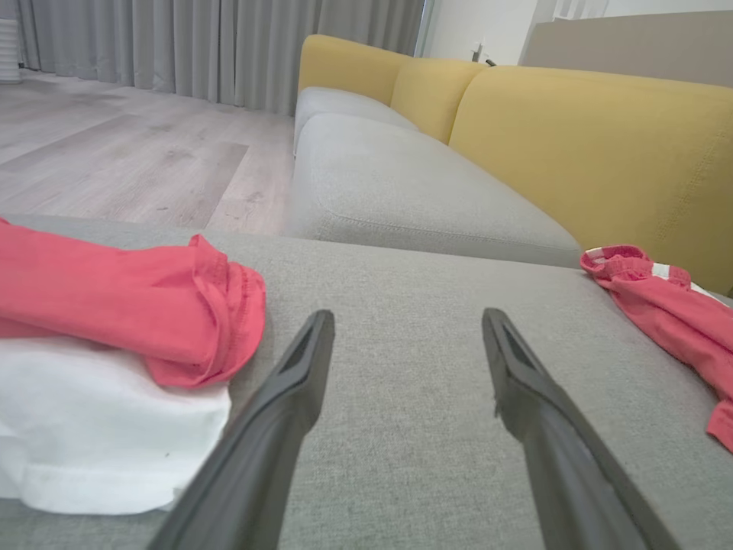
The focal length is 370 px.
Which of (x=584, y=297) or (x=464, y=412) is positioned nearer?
(x=464, y=412)

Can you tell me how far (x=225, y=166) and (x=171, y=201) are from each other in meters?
0.50

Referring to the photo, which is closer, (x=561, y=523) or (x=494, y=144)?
(x=561, y=523)

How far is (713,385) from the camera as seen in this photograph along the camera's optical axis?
25.2 centimetres

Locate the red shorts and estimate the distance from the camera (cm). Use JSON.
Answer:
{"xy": [688, 317], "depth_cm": 28.4}

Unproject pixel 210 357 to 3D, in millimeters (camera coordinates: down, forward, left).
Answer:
(39, 182, 73)

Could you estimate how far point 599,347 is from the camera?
0.29 meters

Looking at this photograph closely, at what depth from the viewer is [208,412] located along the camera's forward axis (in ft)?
0.56

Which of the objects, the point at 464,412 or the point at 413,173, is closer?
the point at 464,412

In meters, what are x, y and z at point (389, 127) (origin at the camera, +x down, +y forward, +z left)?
(-0.528, 1.351, -0.086)

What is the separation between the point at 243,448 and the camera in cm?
6.4

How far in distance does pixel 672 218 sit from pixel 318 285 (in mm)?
675

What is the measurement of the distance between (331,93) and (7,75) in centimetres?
200.5

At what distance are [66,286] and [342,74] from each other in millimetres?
2817

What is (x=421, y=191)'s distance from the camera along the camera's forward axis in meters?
0.70

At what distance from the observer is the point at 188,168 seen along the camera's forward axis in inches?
65.23

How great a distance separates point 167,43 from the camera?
3048 mm

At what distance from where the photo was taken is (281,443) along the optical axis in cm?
7.0
